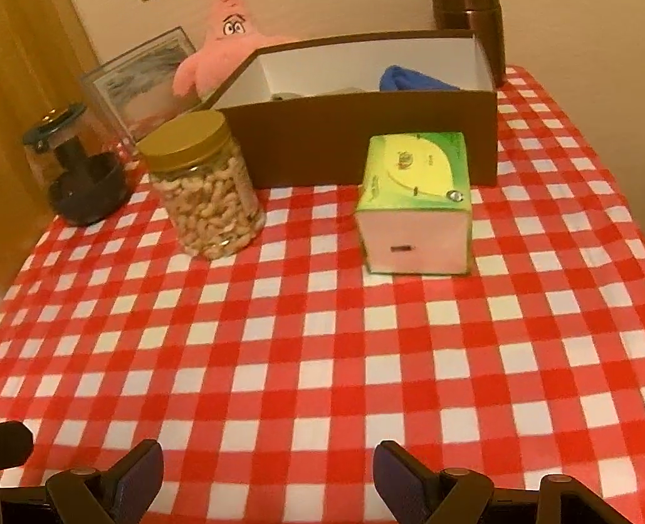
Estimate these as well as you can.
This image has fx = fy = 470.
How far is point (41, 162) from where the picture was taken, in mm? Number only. 542
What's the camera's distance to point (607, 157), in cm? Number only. 89
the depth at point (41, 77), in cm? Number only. 66
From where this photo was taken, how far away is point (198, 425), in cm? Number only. 35
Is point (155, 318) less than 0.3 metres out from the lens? No
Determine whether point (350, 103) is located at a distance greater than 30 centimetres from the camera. Yes
